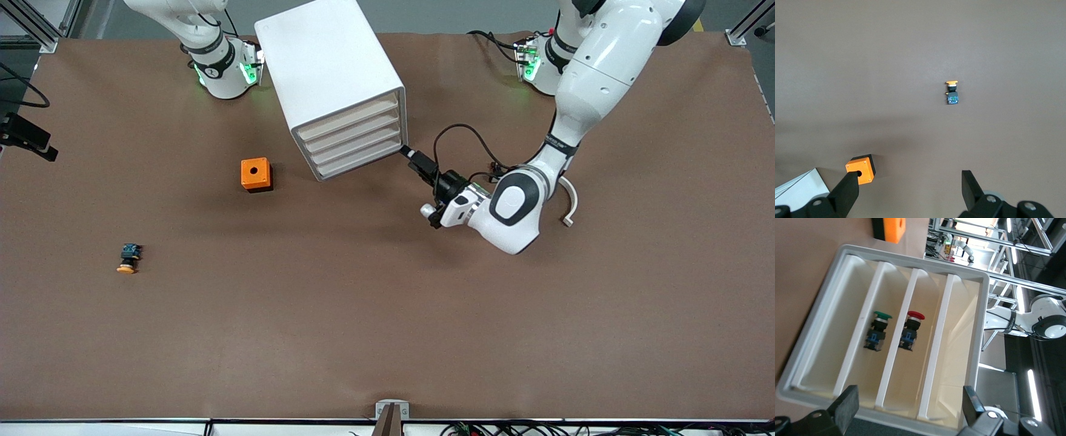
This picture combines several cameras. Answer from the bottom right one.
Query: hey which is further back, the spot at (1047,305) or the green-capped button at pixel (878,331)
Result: spot at (1047,305)
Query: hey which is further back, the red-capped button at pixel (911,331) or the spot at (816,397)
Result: red-capped button at pixel (911,331)
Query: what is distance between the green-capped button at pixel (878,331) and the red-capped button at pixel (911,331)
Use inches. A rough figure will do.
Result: 3
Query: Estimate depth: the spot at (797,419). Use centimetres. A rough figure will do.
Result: 34
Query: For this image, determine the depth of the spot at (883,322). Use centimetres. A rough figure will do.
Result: 36
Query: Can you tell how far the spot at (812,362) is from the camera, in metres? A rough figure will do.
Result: 0.30
